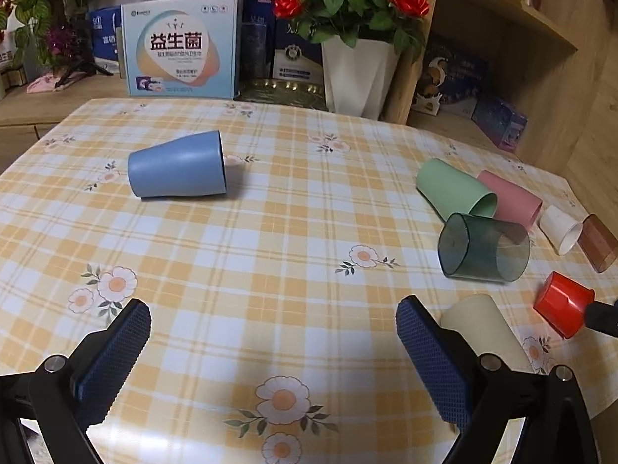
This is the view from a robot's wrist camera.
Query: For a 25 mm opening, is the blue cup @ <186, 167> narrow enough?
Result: nope
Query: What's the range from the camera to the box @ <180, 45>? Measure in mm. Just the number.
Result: 583
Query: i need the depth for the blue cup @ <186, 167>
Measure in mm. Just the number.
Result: 304
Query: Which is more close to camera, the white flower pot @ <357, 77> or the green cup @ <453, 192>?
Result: green cup
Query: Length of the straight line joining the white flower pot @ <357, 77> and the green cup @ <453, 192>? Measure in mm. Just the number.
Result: 319
